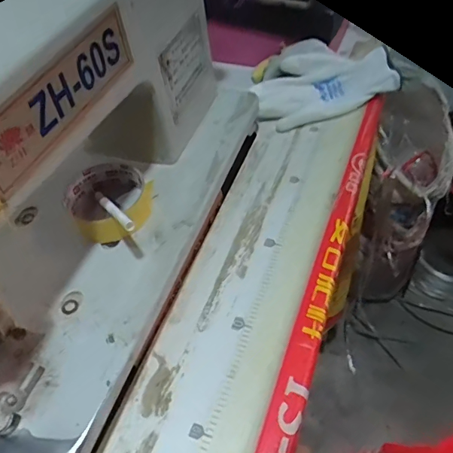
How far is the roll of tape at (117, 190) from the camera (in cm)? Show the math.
Endpoints: (64, 203), (152, 203)
Physical size ≈ 8.8 cm
Size in the image = 152 - 64 = 88 px
Focal length ≈ 440 px
Depth = focal length * physical size / size in the image = 440 * 8.8 / 88 = 44.0 cm
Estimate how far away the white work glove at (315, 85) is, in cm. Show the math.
Endpoints: (257, 115), (397, 71)
Physical size ≈ 20.2 cm
Size in the image = sqrt((397 - 257)^2 + (115 - 71)^2) = 147 px
Depth = focal length * physical size / size in the image = 440 * 20.2 / 147 = 60.5 cm
